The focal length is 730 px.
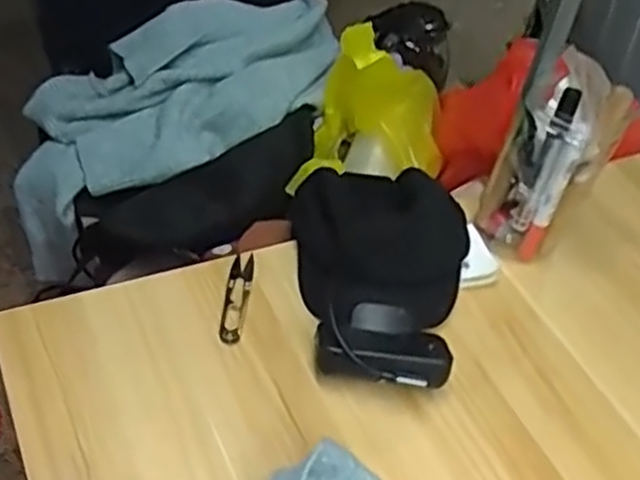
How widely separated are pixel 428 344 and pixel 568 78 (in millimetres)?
258

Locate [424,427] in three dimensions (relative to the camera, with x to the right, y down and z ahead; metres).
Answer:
(0.080, 0.145, 0.566)

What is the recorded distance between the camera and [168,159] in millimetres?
866

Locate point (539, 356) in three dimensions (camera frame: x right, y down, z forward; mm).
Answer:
(192, 104, 661)

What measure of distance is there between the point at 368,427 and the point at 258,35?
527mm

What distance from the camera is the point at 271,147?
0.863 metres

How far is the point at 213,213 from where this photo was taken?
84.1 centimetres

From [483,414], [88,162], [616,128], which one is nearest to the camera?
[483,414]

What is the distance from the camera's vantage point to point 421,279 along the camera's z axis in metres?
0.615

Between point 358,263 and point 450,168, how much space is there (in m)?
0.315

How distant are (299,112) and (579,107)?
352 mm

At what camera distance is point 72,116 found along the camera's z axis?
91.8 centimetres

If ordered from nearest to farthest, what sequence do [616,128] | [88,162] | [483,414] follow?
[483,414] < [616,128] < [88,162]

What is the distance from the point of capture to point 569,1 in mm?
622

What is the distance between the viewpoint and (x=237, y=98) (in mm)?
868

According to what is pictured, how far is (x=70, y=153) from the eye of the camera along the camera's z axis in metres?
0.891

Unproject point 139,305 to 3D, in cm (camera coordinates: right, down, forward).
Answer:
(-15.0, 5.4, 59.2)

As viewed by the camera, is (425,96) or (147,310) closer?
(147,310)

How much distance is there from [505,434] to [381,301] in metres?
0.140

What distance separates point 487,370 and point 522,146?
0.196m

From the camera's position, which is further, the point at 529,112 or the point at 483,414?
the point at 529,112

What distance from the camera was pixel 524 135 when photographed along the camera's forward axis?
2.150 feet

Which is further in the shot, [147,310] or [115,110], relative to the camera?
[115,110]
